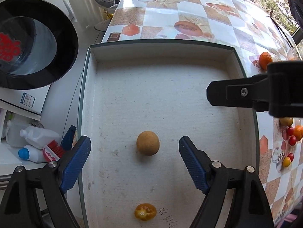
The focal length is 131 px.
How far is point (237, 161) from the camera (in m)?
0.123
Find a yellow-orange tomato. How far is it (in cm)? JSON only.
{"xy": [145, 211], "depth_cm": 10.1}
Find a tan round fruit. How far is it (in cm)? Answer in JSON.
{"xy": [147, 146], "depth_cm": 12.2}
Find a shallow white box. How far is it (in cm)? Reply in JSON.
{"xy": [154, 52], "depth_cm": 16.5}
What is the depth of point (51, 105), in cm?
75.8
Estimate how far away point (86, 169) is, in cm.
12.4
